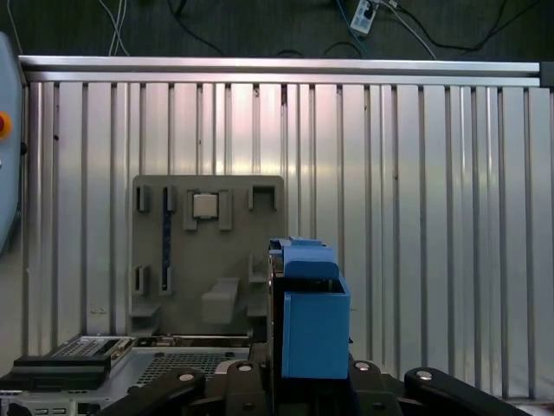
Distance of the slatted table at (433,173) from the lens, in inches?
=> 19.6 in
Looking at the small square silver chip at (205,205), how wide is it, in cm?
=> 3.2 cm
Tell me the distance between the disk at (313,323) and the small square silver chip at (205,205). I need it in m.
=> 0.376 m
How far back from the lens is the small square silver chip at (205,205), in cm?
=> 46.5 cm
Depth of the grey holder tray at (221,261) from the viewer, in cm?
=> 47.2 cm
